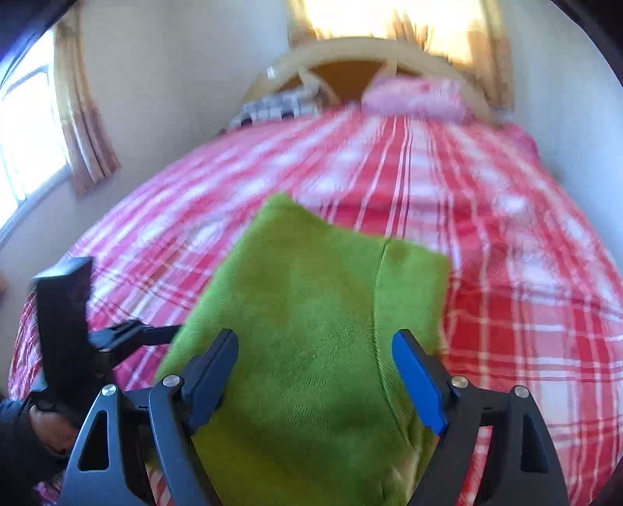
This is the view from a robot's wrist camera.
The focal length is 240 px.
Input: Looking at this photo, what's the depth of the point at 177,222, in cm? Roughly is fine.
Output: Its depth is about 43 centimeters.
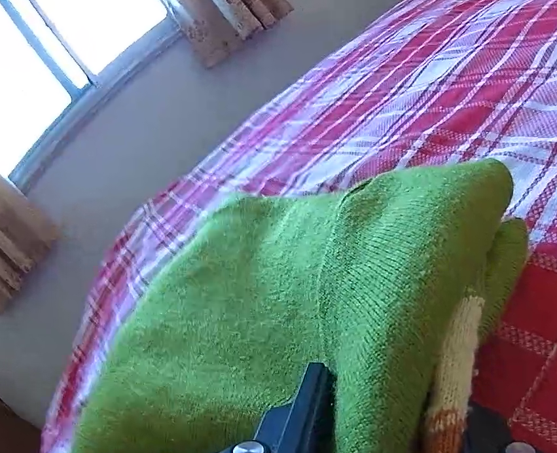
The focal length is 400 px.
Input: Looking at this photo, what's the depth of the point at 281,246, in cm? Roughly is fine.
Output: Its depth is about 20 centimeters.
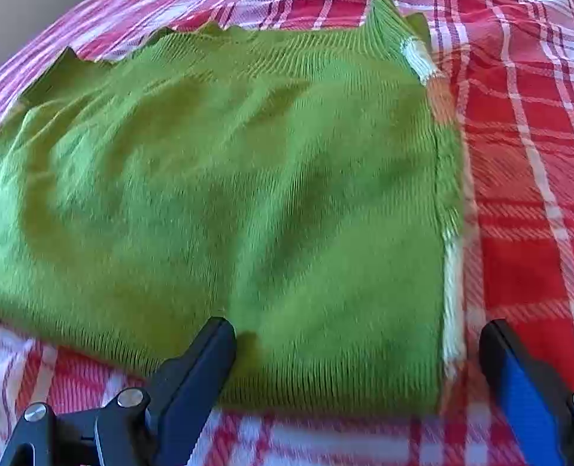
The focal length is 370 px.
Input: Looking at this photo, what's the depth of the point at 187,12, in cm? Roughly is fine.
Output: Its depth is about 42 centimeters.
